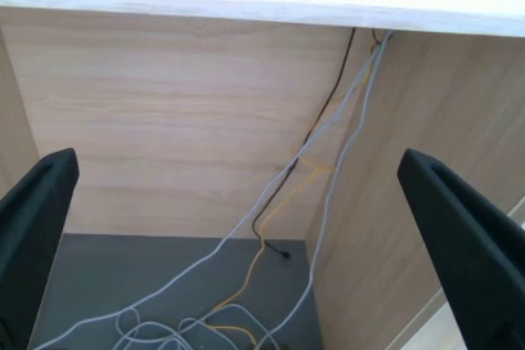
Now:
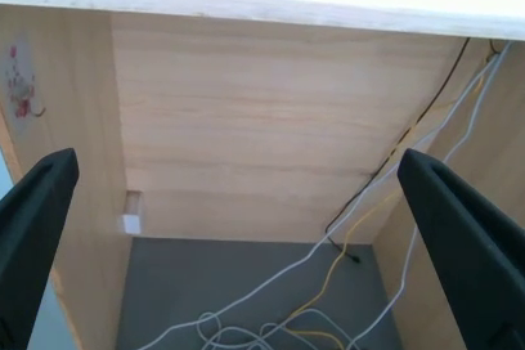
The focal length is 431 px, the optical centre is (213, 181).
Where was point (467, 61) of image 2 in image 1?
[357, 51]
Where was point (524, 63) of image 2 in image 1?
[401, 53]
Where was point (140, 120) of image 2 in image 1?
[45, 114]
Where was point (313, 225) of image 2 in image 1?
[236, 220]
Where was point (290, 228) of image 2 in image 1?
[217, 223]
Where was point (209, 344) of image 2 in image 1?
[124, 338]
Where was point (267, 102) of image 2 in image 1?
[166, 95]
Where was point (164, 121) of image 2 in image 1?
[68, 115]
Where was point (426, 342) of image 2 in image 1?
[337, 337]
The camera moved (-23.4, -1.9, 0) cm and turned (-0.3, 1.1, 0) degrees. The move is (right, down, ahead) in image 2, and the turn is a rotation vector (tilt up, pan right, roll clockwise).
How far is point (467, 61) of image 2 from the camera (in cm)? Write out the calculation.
In image 1: (357, 51)
Lens distortion: small
Without the rotation = (357, 51) rotated by (0.3, -1.1, 0) degrees = (348, 49)
Disparity in x = 348 - 467 = -119 px
Pixels from centre = 348 - 213 = 135 px
Depth = (focal length * move right - pixels from centre * move ahead) / disparity = (431 * (-23.4) - 135 * 0) / (-119) = (-10085.4 - 0) / (-119) = -10085.4 / (-119) = 84.8 cm
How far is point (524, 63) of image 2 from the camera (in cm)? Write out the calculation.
In image 1: (401, 53)
Lens distortion: small
Without the rotation = (401, 53) rotated by (0.3, -1.1, 0) degrees = (392, 52)
Disparity in x = 392 - 524 = -132 px
Pixels from centre = 392 - 213 = 179 px
Depth = (focal length * move right - pixels from centre * move ahead) / disparity = (431 * (-23.4) - 179 * 0) / (-132) = (-10085.4 - 0) / (-132) = -10085.4 / (-132) = 76.4 cm
